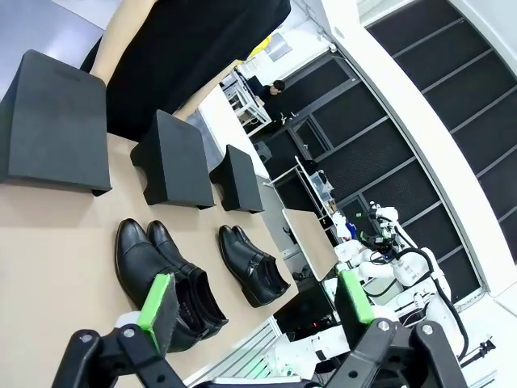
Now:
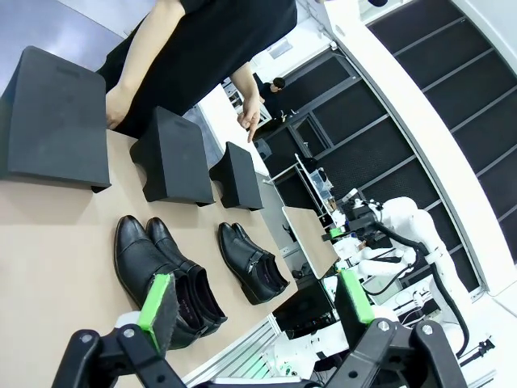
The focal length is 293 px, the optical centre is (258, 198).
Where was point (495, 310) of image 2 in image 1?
[496, 311]
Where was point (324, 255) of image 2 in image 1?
[324, 257]
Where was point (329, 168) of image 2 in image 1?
[329, 170]
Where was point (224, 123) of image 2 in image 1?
[225, 126]
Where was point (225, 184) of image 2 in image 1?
[226, 187]
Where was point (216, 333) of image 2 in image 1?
[217, 335]
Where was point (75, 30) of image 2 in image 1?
[75, 33]
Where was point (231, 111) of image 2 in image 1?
[231, 114]
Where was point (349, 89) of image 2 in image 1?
[348, 91]
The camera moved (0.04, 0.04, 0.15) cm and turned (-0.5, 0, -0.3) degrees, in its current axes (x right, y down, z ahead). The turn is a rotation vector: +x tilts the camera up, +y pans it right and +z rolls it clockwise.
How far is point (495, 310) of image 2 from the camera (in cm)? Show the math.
Match in image 1: (496, 311)
Lens distortion: too large to triangulate
Depth ≈ 243.2 cm
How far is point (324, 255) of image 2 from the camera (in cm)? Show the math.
Match in image 1: (324, 257)
Lens distortion: small
Corrected for the turn = (324, 257) rotated by (0.5, 0, 0.3) degrees = (324, 255)
Shift in x = 324 - 324 = 0 px, too small to triangulate
Depth ≈ 242.5 cm
